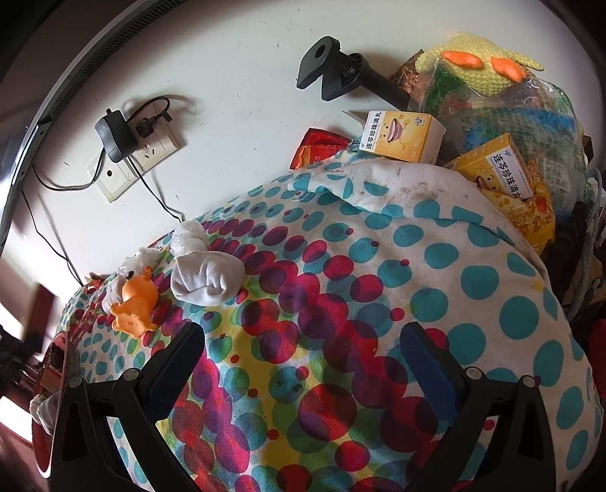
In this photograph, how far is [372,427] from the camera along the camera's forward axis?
0.301 ft

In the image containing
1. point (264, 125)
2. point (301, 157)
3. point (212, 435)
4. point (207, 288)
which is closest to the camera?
point (212, 435)

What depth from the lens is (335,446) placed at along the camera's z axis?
0.091 m

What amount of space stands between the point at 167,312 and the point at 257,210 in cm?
16.7

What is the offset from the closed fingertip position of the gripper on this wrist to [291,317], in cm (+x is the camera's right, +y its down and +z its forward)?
(-0.9, 0.6, 3.1)

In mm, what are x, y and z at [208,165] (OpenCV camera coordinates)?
(-141, -138, 315)

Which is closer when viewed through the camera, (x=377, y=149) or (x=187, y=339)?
(x=187, y=339)

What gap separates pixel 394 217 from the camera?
18.8 centimetres

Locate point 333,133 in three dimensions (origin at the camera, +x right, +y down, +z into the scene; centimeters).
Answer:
(4.5, -17.9, 30.2)

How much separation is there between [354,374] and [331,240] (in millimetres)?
114

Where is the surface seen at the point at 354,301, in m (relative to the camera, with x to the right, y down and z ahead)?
(0.035, 0.029, 0.151)

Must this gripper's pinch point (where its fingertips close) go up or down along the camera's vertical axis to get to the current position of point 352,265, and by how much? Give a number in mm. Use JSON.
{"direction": "up", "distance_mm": 31}

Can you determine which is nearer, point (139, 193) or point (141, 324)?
point (141, 324)

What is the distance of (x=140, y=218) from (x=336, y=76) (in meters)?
0.385

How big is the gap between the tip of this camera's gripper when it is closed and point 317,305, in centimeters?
3.2

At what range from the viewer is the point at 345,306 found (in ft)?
0.496

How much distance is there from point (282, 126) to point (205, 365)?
30.8 centimetres

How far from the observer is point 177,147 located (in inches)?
10.98

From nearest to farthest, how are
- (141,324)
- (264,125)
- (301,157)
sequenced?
(141,324)
(264,125)
(301,157)

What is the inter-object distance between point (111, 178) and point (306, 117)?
0.328m

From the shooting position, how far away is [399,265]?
0.156 m

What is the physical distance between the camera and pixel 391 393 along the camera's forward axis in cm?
10.1

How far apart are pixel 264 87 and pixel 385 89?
6.28 inches

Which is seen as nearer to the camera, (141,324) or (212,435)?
(212,435)

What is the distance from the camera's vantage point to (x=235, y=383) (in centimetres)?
13.5

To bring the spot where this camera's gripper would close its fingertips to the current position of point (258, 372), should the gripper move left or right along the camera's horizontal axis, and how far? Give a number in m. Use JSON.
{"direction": "left", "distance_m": 0.030}

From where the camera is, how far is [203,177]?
32.6cm
